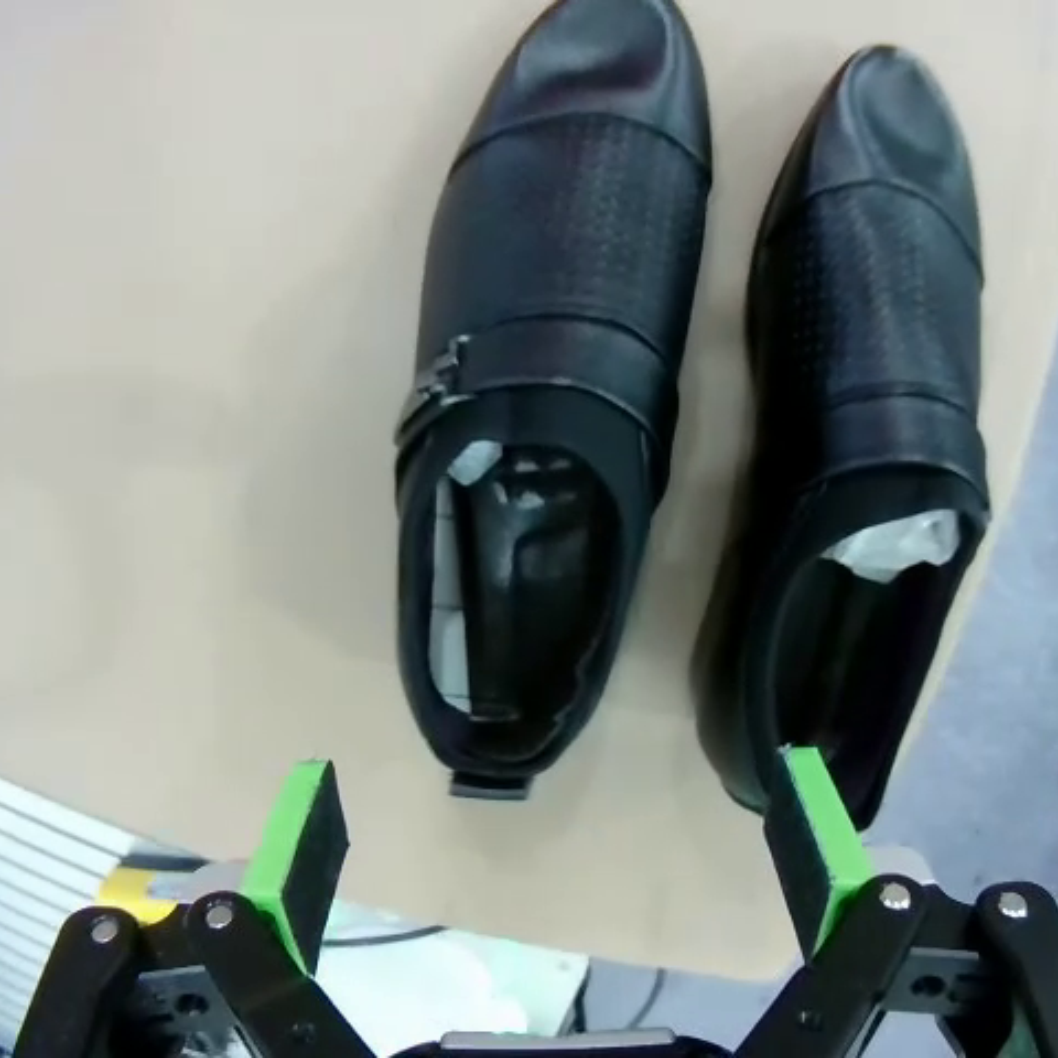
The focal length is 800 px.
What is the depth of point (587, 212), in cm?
21.8
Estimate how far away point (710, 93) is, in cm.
26.1
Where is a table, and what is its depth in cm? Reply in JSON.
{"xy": [106, 331], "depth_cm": 28.4}
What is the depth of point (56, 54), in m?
0.251
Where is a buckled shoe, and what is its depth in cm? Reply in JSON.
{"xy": [541, 397], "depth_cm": 19.7}
